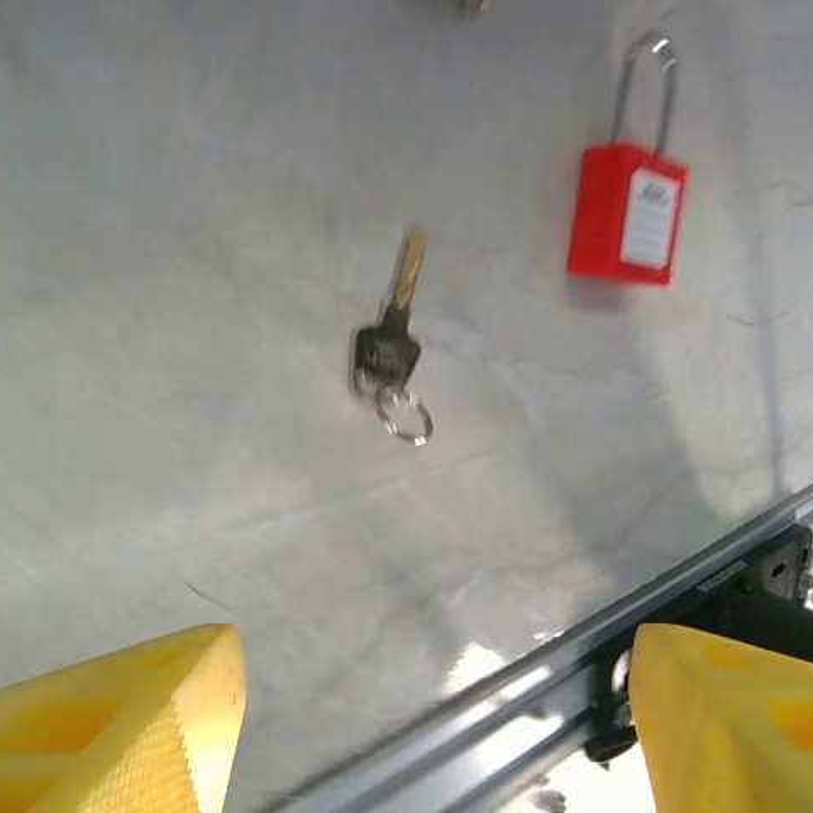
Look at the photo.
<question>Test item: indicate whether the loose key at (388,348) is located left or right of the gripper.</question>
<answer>Left.</answer>
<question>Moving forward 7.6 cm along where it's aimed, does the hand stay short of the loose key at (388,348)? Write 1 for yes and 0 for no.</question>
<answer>1</answer>
